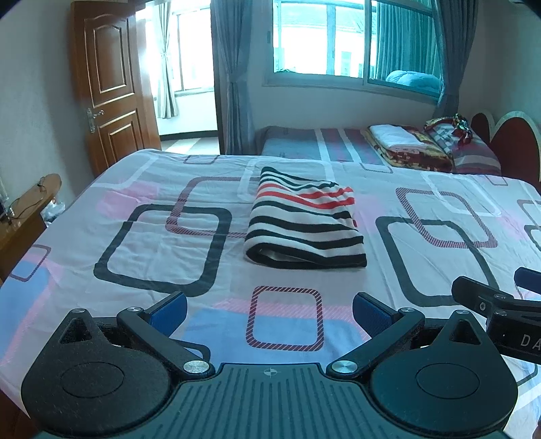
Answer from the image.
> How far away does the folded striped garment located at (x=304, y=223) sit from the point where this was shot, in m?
about 0.453 metres
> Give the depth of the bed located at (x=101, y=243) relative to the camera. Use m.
about 0.440 metres
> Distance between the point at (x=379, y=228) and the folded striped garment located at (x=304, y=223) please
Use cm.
about 18.9 centimetres
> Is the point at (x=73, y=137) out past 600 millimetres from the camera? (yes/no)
yes
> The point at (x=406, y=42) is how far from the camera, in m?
about 2.314 metres
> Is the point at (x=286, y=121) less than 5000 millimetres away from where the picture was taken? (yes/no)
yes
